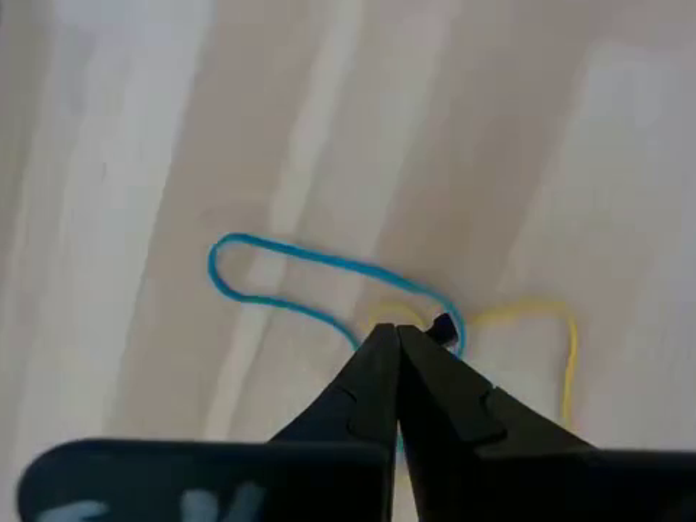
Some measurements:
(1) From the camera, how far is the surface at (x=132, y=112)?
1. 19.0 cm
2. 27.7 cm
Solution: 1
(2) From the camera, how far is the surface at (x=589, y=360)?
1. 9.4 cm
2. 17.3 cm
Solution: 2
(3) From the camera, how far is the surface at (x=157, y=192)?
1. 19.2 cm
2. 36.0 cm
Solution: 1
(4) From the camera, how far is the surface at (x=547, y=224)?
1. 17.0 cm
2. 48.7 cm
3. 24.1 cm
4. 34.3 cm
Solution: 1
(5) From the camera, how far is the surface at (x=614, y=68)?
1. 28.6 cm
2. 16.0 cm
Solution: 2
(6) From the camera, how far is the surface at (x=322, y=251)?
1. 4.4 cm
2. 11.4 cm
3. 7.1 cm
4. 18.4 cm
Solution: 4
